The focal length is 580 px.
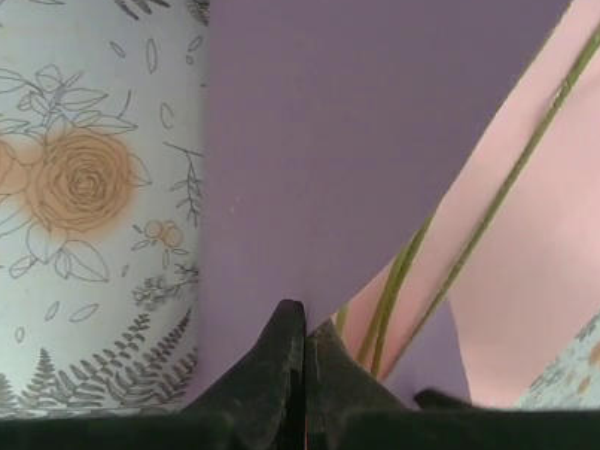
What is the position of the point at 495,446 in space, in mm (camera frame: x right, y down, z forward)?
(11, 12, 32)

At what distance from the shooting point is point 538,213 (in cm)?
44.4

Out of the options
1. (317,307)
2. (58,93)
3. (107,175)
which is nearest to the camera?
(317,307)

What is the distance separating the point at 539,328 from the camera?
50.9cm

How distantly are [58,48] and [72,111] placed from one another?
0.075 feet

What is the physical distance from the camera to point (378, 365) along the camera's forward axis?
0.376 m

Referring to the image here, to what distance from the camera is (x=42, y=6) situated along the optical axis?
0.204m

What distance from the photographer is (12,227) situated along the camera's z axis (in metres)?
0.221

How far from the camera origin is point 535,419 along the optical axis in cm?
3.3

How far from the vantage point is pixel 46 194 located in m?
0.225

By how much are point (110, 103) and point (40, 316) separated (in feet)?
0.300

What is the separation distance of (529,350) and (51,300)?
417mm

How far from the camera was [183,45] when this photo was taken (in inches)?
9.40

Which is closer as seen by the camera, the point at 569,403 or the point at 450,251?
the point at 450,251

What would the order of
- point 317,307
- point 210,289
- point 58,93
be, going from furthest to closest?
point 210,289, point 58,93, point 317,307

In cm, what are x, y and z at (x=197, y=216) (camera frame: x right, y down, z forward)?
(-4.7, -0.4, 26.8)

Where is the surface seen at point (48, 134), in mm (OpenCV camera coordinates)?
(-94, -34, 218)

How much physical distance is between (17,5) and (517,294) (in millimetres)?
401

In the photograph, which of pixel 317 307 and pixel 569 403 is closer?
pixel 317 307

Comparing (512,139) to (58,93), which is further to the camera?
(512,139)

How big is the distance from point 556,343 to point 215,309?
39.4 cm

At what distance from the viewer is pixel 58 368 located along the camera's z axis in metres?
0.250

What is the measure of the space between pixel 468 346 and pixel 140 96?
320 millimetres
